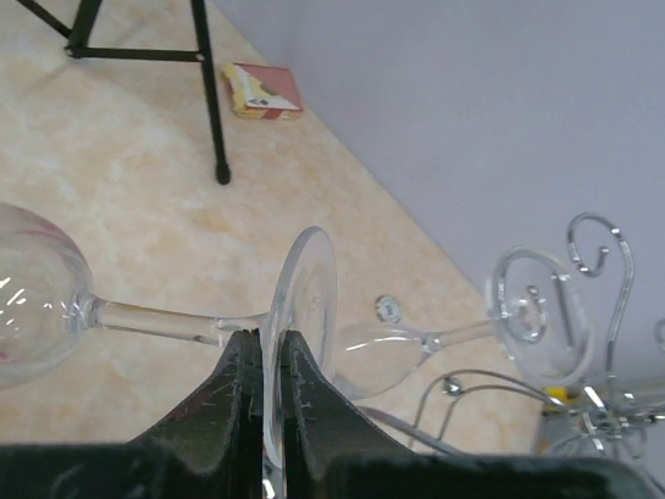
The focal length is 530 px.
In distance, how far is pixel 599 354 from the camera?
790mm

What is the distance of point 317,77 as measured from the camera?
0.702 m

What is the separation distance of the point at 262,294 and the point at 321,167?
21.1cm

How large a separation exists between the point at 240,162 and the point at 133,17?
211mm

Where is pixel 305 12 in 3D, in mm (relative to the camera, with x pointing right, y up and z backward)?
(-35, 289, -652)

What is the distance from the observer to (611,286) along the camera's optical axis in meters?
0.710

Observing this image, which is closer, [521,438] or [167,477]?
[167,477]

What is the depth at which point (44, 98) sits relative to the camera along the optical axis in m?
0.508

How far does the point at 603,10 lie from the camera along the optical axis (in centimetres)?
52.1

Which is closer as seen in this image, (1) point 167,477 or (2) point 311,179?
(1) point 167,477

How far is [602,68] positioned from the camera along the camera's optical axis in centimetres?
55.4

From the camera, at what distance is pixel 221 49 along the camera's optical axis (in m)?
0.674

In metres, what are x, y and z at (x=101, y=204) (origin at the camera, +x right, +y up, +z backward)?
(-0.229, 0.045, -0.506)

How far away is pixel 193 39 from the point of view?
652 millimetres

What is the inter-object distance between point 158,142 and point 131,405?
28.3cm

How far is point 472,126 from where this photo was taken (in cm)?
65.4

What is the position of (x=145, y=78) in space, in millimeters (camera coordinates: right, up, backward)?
(-213, 194, -588)

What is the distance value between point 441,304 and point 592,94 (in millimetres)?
321

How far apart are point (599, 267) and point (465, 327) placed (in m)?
0.186

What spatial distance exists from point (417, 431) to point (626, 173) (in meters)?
0.376

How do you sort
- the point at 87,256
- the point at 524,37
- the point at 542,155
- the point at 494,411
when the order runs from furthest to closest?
the point at 494,411 → the point at 542,155 → the point at 524,37 → the point at 87,256

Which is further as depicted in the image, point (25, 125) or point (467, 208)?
point (467, 208)

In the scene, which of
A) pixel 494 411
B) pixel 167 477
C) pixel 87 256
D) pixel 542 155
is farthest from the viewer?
pixel 494 411
